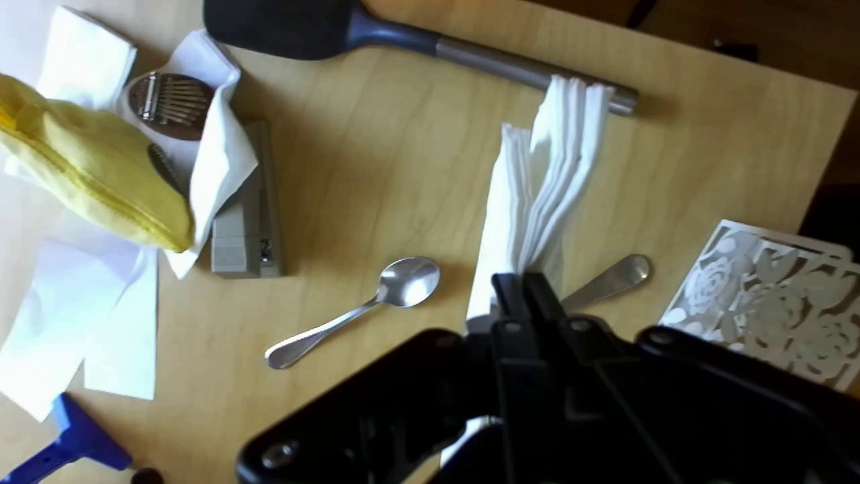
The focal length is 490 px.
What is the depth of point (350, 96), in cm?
41.9
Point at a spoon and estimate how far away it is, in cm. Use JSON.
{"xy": [410, 274], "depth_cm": 42.0}
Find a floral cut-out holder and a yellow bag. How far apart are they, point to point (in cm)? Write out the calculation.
Floral cut-out holder: pixel (766, 301), depth ≈ 29.6 cm
Yellow bag: pixel (78, 148), depth ≈ 39.0 cm
Gap in the image plane ≈ 49.2 cm
Depth gap = 39.0 - 29.6 = 9.4 cm
Distance = √(gap in the image plane² + depth gap²) = √(49.2² + 9.4²) = 50.1 cm
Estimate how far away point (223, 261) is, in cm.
39.5
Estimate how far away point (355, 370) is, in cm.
45.9
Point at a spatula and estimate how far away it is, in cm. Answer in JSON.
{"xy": [297, 29], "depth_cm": 39.4}
